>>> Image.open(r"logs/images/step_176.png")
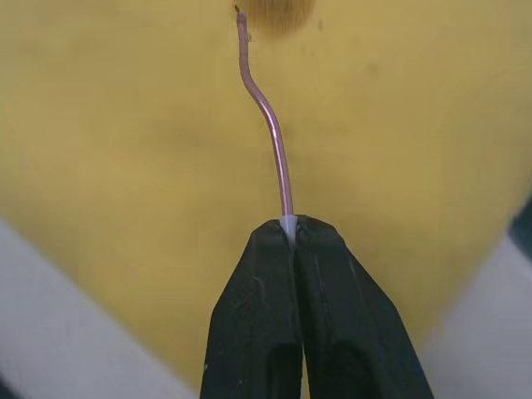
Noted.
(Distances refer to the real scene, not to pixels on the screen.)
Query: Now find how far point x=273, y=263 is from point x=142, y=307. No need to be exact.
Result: 93 millimetres
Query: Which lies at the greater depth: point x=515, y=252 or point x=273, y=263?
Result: Point x=515, y=252
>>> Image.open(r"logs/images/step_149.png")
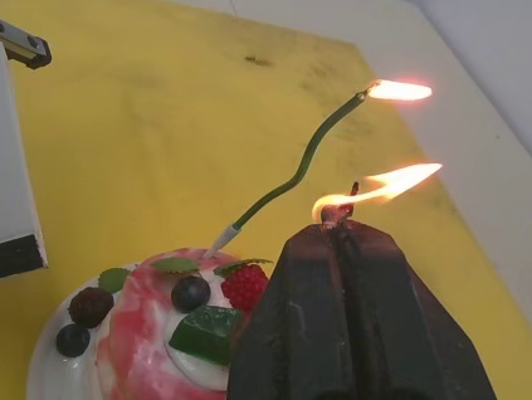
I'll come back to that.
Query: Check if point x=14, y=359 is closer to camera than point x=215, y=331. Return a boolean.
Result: False
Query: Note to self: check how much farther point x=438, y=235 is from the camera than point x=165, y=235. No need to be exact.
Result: 125 millimetres
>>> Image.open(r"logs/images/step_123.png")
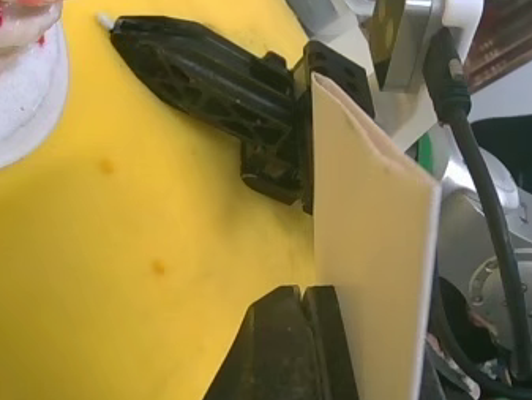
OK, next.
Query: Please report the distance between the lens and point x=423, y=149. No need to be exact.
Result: 263 millimetres
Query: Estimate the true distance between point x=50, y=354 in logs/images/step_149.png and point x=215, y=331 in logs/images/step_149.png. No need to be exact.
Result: 91 millimetres
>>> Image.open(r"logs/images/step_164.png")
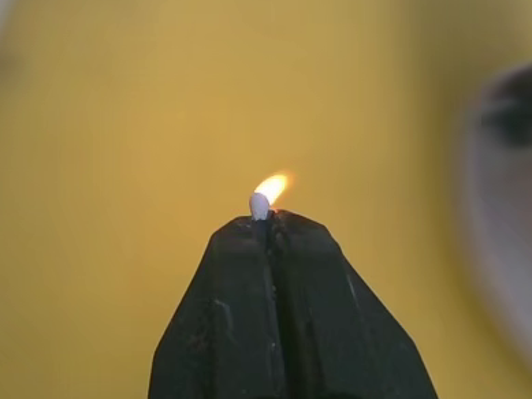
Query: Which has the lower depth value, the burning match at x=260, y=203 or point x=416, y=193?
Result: The burning match at x=260, y=203
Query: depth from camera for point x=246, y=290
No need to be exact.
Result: 72 millimetres
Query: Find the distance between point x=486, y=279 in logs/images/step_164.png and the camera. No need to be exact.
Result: 156 millimetres
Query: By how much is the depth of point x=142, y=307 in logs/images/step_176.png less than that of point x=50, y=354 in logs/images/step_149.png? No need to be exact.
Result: 80 millimetres
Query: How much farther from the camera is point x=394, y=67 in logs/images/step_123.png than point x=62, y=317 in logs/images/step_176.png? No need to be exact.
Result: 79 millimetres
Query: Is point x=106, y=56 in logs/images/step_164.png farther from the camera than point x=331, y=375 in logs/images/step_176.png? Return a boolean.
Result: True
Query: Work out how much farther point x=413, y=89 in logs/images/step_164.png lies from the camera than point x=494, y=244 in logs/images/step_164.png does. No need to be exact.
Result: 30 millimetres
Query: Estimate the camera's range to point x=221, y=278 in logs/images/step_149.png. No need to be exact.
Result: 203 millimetres
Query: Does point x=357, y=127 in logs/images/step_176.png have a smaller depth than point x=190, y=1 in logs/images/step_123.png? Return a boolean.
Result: True
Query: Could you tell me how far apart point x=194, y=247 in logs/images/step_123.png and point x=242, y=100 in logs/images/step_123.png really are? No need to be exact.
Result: 63 millimetres
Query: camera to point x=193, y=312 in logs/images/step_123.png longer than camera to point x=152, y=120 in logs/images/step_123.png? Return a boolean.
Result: False
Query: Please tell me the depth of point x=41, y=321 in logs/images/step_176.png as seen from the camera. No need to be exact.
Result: 145 millimetres
